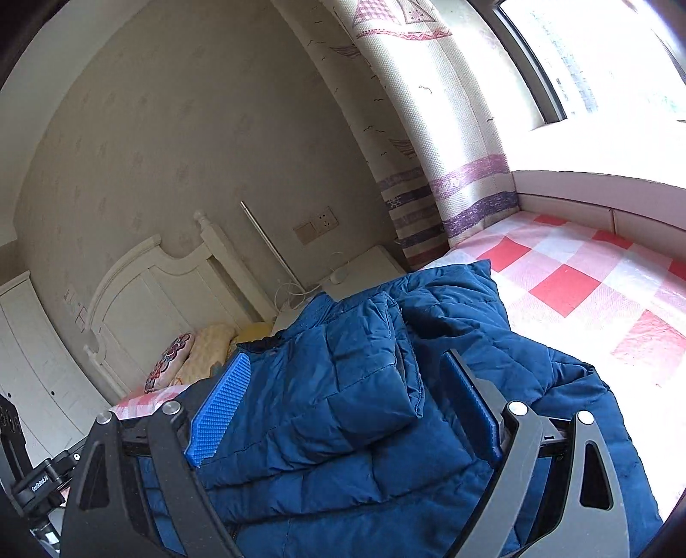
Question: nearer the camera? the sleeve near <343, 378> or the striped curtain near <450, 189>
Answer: sleeve

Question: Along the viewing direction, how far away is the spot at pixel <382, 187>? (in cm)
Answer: 72.5

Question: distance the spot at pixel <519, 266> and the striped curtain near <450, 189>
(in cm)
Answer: 14.4

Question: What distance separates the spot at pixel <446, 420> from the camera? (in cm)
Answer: 12.5

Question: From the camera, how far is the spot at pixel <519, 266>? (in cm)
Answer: 24.6

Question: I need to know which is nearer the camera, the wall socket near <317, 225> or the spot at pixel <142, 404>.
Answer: spot at pixel <142, 404>

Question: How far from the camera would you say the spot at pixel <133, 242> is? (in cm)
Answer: 101.9

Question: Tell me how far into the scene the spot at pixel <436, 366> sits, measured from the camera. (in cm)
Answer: 15.9

